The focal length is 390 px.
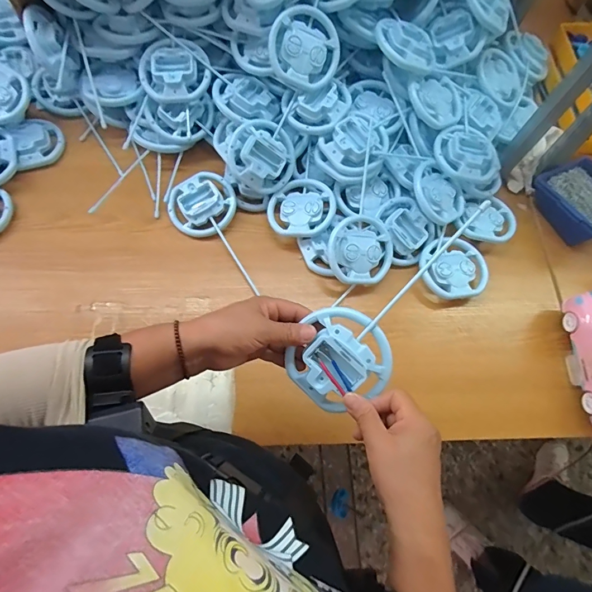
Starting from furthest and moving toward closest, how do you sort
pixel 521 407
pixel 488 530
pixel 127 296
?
pixel 488 530, pixel 127 296, pixel 521 407

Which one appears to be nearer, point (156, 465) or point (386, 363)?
point (156, 465)

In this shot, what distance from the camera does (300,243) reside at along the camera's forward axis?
1.950 ft

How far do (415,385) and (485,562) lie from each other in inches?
29.88

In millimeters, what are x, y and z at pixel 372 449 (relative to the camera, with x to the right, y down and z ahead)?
(65, 130, 329)

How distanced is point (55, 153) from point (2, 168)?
0.079 metres

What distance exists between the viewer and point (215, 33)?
613 mm

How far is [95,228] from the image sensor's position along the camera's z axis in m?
0.600

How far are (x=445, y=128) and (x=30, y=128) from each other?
2.188 feet

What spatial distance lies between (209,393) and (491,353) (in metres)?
0.398

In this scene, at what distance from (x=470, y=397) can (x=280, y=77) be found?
522 millimetres

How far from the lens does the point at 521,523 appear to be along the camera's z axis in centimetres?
106.2

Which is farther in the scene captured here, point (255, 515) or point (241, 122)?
point (241, 122)

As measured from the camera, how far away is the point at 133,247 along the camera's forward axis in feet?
1.951

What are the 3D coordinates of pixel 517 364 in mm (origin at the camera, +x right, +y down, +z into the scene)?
(312, 96, 546)

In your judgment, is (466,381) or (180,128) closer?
(466,381)

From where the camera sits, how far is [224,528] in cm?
17.3

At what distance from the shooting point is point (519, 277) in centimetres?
61.0

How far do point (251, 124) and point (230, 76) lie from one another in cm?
10.8

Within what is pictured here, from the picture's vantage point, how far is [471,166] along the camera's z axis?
0.579 m

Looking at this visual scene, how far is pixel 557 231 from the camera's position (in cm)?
62.6

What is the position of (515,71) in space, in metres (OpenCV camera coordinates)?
(0.369, -0.378, 0.654)

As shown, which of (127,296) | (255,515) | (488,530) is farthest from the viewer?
(488,530)
